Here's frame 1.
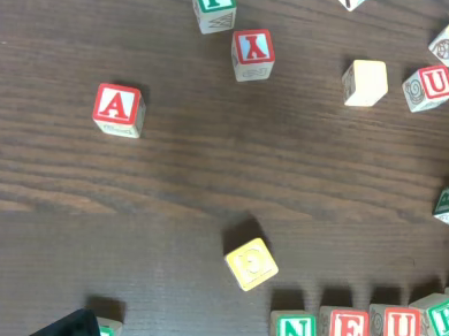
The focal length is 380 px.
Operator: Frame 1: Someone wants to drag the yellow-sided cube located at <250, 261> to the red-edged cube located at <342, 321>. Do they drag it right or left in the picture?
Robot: right
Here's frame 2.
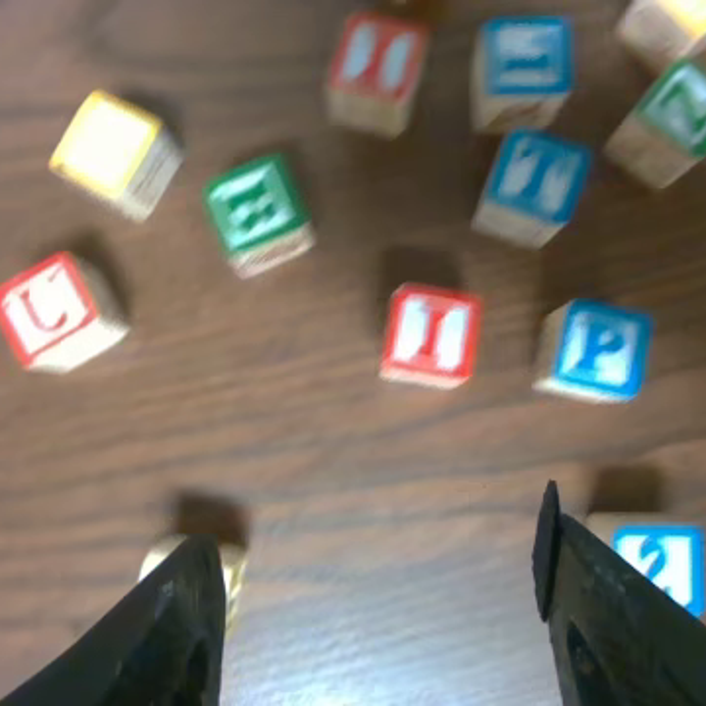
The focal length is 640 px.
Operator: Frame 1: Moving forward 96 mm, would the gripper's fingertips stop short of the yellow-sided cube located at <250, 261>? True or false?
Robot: true
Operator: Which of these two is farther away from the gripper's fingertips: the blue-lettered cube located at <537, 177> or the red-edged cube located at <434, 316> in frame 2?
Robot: the blue-lettered cube
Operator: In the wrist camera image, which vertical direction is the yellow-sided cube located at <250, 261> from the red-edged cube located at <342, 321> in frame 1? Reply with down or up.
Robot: up
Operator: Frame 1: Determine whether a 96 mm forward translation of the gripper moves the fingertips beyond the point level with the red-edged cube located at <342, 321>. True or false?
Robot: false
